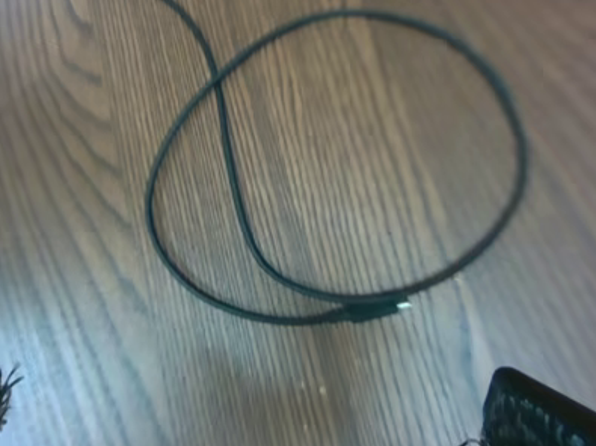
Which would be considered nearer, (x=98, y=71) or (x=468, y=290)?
(x=468, y=290)

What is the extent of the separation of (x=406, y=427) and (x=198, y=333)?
11.3 centimetres

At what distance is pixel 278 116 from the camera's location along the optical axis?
0.277 meters

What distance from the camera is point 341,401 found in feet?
0.813

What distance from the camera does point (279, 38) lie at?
287mm

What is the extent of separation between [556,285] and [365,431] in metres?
0.118

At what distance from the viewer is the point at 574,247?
259 mm

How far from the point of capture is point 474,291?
256 millimetres

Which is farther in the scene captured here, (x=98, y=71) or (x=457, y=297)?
(x=98, y=71)

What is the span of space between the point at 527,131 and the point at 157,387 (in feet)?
0.779

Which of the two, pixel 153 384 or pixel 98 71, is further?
pixel 98 71

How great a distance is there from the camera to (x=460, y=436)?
24.3cm

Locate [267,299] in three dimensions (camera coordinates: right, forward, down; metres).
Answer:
(-0.017, 0.258, 0.040)

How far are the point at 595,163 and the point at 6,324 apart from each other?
32.8 centimetres

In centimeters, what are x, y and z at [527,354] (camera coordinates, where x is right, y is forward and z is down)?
(11.0, 25.0, 6.4)

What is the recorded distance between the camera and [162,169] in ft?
0.899

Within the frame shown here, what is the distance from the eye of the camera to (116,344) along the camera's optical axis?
0.840 ft

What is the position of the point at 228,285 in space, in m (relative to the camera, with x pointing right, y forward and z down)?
(-0.038, 0.260, 0.033)

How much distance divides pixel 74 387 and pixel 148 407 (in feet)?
0.139

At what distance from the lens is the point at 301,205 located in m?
0.267

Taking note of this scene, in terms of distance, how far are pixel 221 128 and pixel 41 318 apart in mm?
146
